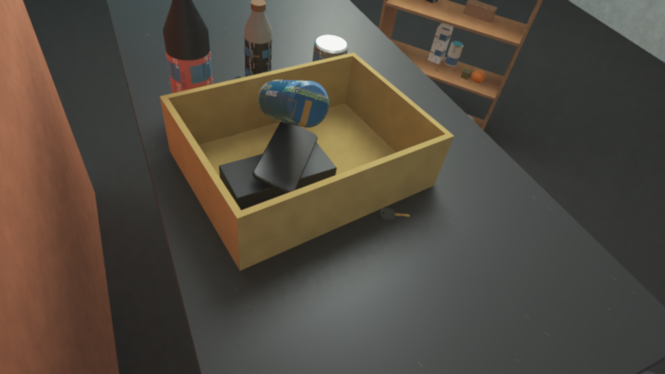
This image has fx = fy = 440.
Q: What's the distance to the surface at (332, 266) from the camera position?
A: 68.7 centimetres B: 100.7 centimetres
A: A: 68.7 centimetres
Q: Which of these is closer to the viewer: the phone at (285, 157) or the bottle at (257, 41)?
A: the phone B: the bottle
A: A: the phone
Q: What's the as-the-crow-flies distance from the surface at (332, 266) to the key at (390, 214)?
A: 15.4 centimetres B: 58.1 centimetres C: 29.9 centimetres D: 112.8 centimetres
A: A: 15.4 centimetres
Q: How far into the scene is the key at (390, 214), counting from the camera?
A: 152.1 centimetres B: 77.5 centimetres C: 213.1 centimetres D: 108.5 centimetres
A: B: 77.5 centimetres
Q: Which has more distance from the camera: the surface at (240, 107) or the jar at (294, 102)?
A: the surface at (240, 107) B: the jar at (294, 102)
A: A: the surface at (240, 107)
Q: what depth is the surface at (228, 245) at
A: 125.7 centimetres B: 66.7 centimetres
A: B: 66.7 centimetres
